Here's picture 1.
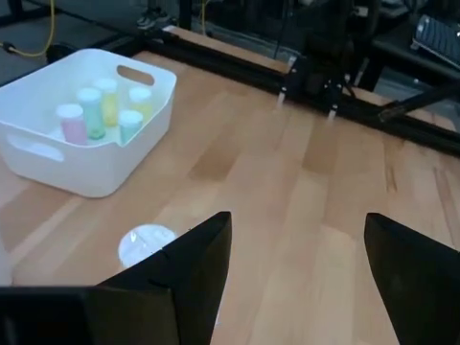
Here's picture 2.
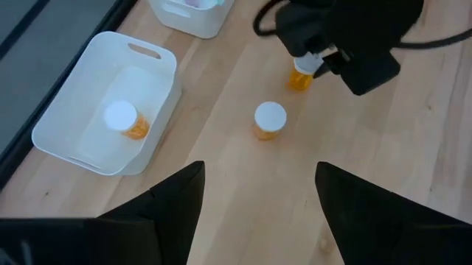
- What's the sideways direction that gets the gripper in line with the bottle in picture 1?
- Left.
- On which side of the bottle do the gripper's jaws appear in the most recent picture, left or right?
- Left.
